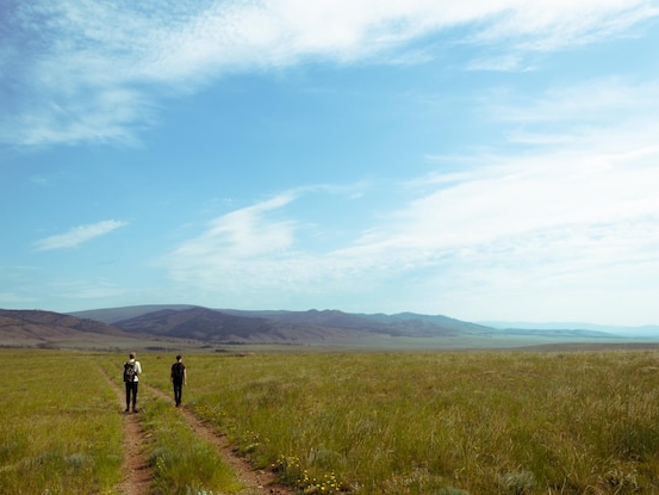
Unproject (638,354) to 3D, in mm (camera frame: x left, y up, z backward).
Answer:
(-19892, -6958, -30081)

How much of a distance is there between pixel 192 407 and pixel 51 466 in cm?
1051

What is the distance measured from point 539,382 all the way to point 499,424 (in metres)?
9.89

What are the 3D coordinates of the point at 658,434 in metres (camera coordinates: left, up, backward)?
(-7.14, -4.08, -10.13)

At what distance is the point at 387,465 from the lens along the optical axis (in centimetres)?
920

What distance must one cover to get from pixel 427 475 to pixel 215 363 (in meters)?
43.4

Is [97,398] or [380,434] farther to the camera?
[97,398]

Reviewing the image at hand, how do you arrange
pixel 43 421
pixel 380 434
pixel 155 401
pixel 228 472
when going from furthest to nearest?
pixel 155 401, pixel 43 421, pixel 380 434, pixel 228 472

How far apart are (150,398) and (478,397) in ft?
56.2

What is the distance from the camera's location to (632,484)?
813 centimetres

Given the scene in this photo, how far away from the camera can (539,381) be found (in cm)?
2046

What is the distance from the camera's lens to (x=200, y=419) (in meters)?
17.4

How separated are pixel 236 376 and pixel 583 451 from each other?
25523 mm

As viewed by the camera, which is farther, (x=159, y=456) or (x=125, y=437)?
(x=125, y=437)

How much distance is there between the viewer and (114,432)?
49.9 feet

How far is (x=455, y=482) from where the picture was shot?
8511 mm

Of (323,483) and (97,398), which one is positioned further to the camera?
(97,398)

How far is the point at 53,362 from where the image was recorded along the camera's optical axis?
66744mm

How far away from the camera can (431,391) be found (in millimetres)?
18829

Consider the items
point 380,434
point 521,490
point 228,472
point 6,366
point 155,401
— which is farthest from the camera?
point 6,366

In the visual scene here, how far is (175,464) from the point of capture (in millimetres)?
9673

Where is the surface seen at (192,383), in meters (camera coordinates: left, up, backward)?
(9.08, -9.03, -30.27)

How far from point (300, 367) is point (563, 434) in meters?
26.1
